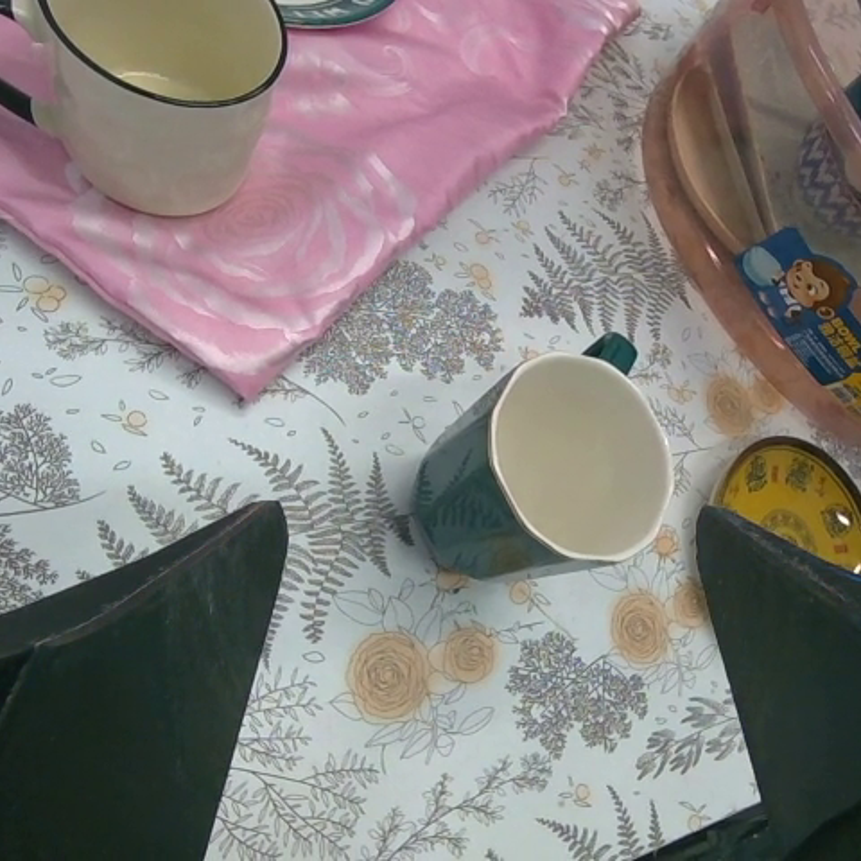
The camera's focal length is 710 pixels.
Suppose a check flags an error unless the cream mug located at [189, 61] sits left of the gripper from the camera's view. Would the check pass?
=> yes
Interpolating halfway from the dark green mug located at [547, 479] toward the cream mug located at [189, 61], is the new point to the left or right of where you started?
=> left
